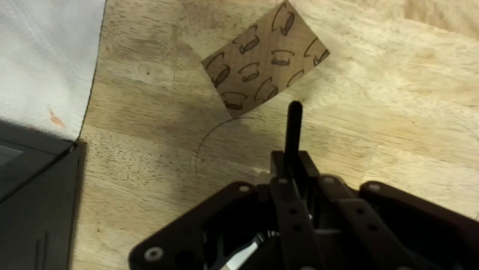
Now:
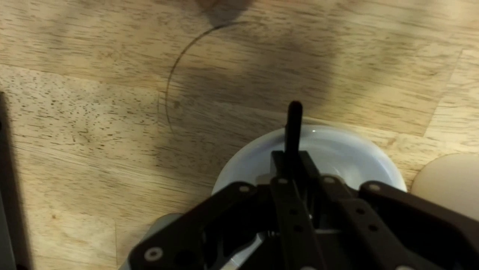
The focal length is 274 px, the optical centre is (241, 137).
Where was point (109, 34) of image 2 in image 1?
[167, 115]
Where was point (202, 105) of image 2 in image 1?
[219, 162]
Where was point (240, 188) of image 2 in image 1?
on the gripper
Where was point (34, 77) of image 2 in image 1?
[111, 135]
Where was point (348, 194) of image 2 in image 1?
on the gripper
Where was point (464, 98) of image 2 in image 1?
[378, 171]
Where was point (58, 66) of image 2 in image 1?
[129, 130]
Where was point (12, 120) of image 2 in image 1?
[87, 160]
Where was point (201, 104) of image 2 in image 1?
[218, 161]
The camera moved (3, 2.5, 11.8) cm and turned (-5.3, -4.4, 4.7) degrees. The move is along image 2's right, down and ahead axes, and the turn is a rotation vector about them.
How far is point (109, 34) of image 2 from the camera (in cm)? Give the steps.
Match in image 1: (167, 115)
Lens distortion: small
Without the rotation = (167, 115) rotated by (5.3, 4.4, -4.7) degrees = (186, 95)
Shift in x = 186 - 109 = 77 px
Pixels from centre = 186 - 241 = -55 px
Depth = (focal length * move right - pixels from centre * move ahead) / shift = (274 * 3 - (-55) * 11.8) / 77 = (822 - (-649)) / 77 = 1471 / 77 = 19.1 cm
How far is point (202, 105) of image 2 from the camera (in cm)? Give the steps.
Match in image 1: (219, 162)
Lens distortion: small
Without the rotation = (219, 162) rotated by (5.3, 4.4, -4.7) degrees = (241, 137)
Shift in x = 241 - 202 = 39 px
Pixels from centre = 241 - 241 = 0 px
Depth = (focal length * move right - pixels from centre * move ahead) / shift = (274 * 3 - 0 * 11.8) / 39 = (822 - 0) / 39 = 822 / 39 = 21.1 cm
